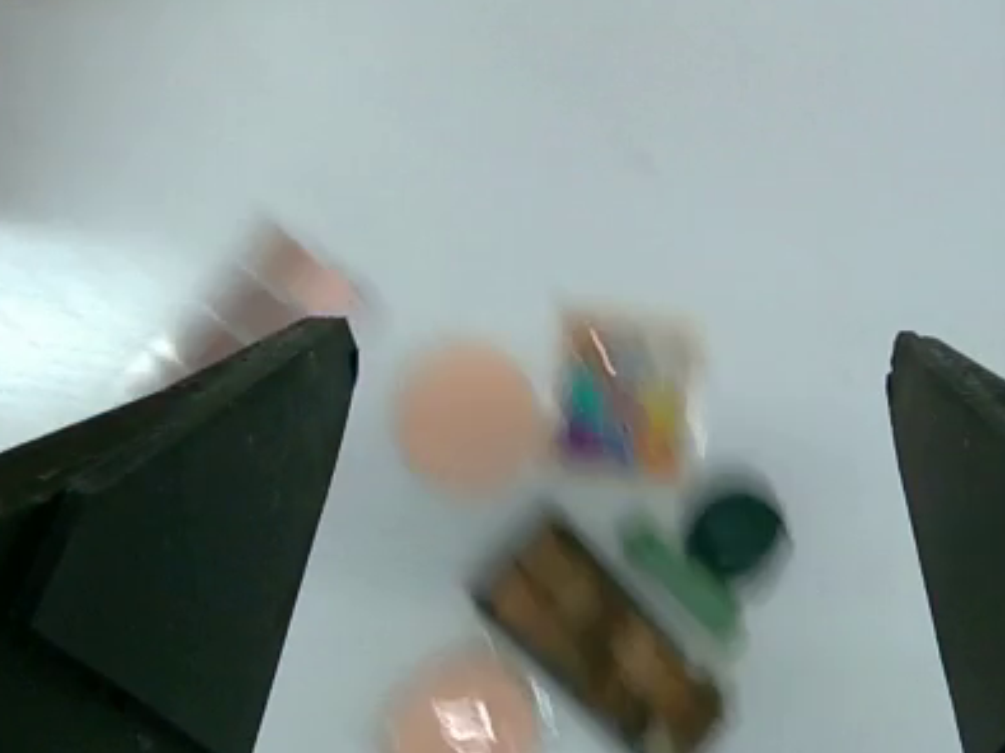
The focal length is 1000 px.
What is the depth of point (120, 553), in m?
0.09
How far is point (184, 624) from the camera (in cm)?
9.8
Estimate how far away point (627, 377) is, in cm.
45.0
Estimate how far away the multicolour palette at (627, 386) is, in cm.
44.5
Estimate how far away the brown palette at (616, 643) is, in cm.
41.3
